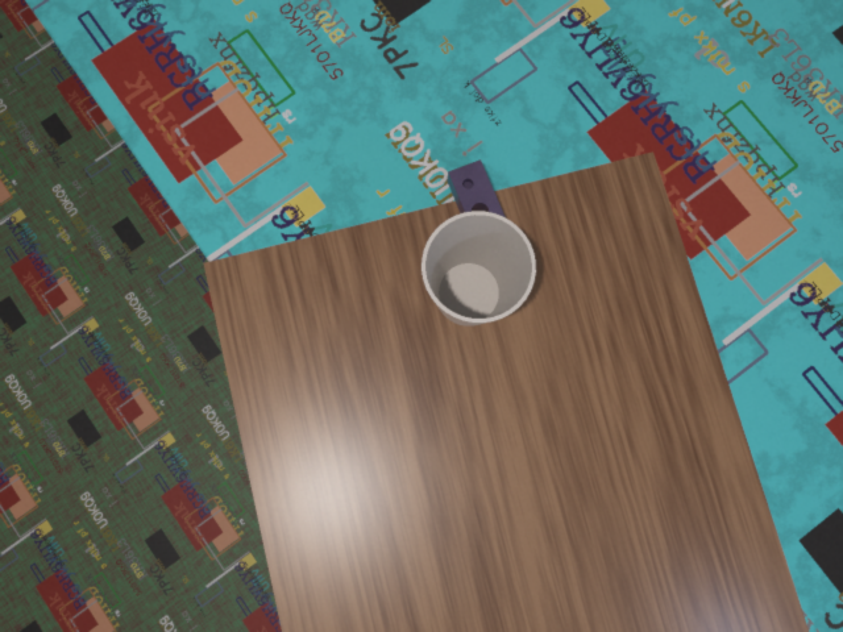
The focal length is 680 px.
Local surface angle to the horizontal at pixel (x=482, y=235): 83°
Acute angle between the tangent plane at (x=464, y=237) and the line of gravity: 7°
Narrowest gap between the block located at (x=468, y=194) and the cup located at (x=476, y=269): 20 mm
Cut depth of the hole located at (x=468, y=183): 8 mm
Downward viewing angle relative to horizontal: 81°
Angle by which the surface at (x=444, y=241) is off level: 83°
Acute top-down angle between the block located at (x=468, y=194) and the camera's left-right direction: 69°
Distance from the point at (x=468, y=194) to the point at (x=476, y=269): 70 mm
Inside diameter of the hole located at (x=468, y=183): 10 mm
